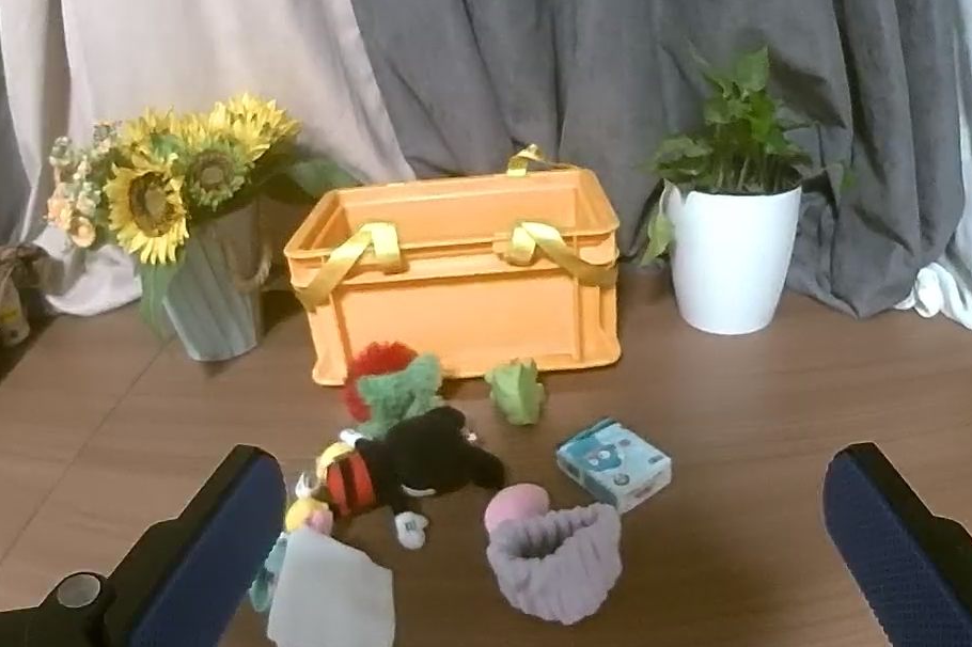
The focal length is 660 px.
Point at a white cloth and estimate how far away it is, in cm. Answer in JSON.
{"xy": [331, 611], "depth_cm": 33.4}
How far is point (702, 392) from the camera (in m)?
0.564
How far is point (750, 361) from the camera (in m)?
0.603
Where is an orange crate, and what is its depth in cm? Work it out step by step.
Location: (463, 285)
Endpoints: (294, 290), (617, 264)
Size in pixels = √((617 − 294)² + (290 − 264)²) = 324 px
Real size ≈ 28.0 cm
Distance from the camera = focal length × real size ÷ size in pixels = 660 × 28.0 ÷ 324 = 57.0 cm
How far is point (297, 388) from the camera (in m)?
0.595
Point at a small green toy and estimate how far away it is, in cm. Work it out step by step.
Location: (516, 392)
Endpoints: (505, 364), (532, 425)
Size in pixels = √((532 − 505)² + (425 − 364)²) = 67 px
Real size ≈ 5.5 cm
Distance from the camera = focal length × real size ÷ size in pixels = 660 × 5.5 ÷ 67 = 54.2 cm
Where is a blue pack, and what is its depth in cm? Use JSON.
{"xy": [611, 463], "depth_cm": 44.7}
